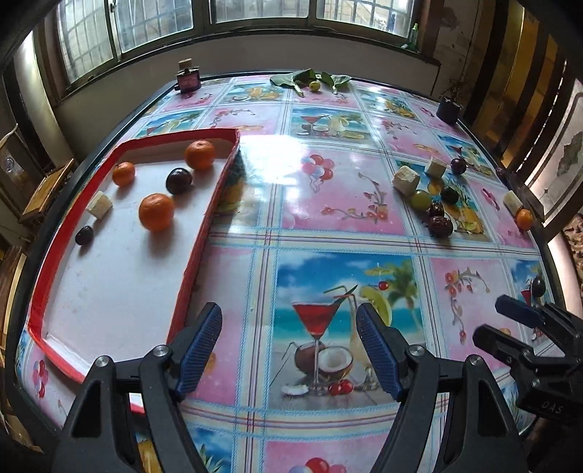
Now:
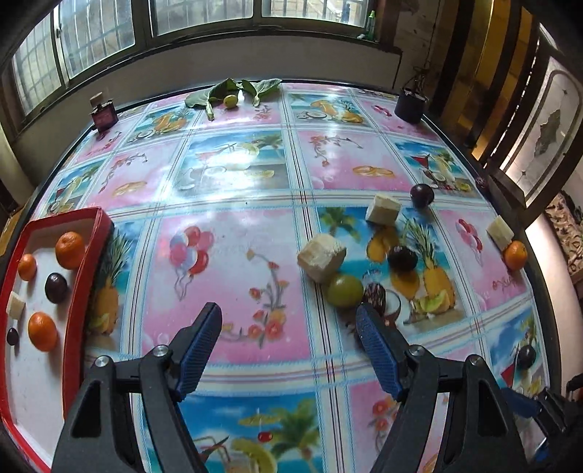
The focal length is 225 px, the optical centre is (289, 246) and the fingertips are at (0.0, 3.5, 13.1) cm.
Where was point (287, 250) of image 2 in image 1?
[382, 177]
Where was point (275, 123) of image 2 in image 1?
[354, 108]
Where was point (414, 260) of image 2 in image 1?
[456, 198]
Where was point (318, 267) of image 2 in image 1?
[407, 182]
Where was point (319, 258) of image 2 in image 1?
[408, 176]
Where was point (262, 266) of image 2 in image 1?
[369, 182]
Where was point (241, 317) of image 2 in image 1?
[360, 206]
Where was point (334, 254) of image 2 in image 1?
[416, 176]
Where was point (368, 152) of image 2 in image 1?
[421, 137]
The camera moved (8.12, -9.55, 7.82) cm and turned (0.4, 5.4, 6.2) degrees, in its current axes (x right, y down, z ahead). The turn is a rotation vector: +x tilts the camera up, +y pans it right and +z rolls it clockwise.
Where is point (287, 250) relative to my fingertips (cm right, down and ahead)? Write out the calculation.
Match in image 1: (382, 177)
Lens distortion: too large to triangulate
Depth by eye ≈ 17.9 cm
Right of the camera = (x − centre x) × depth / focal length = (287 − 289) × 17.9 / 225 = -0.2 cm
Down from the camera = (y − centre y) × depth / focal length = (250 − 246) × 17.9 / 225 = 0.3 cm
Offset = (right, down, depth) − fingertips = (-0.2, 0.3, 17.9) − (0.0, 3.5, 13.1) = (-0.2, -3.2, 4.8) cm
Between the fingers? no
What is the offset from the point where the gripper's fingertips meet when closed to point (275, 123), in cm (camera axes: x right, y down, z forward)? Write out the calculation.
Match in image 1: (354, 108)
Lens distortion: too large to triangulate
Depth by eye ≈ 29.2 cm
Right of the camera ≈ -2.0 cm
Down from the camera ≈ -17.8 cm
Offset = (right, down, depth) − fingertips = (-2.0, -17.8, 29.2) − (0.0, 3.5, 13.1) = (-2.0, -21.3, 16.1) cm
Between the fingers? no
